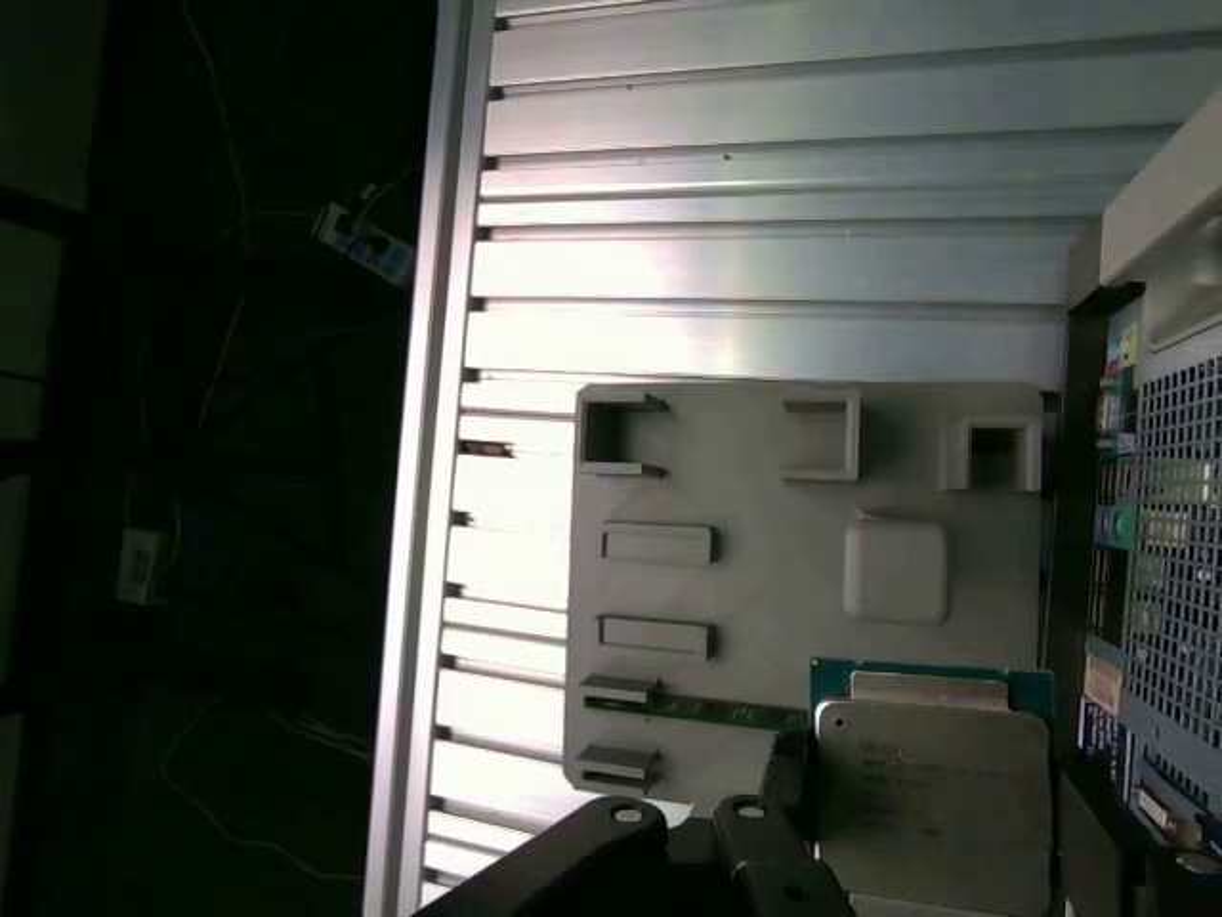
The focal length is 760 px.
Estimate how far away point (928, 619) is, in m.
0.20
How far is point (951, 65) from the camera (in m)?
0.32
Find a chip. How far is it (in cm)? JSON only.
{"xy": [936, 784], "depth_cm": 15.3}
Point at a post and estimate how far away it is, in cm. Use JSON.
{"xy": [894, 570], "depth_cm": 20.6}
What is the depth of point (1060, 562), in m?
0.29
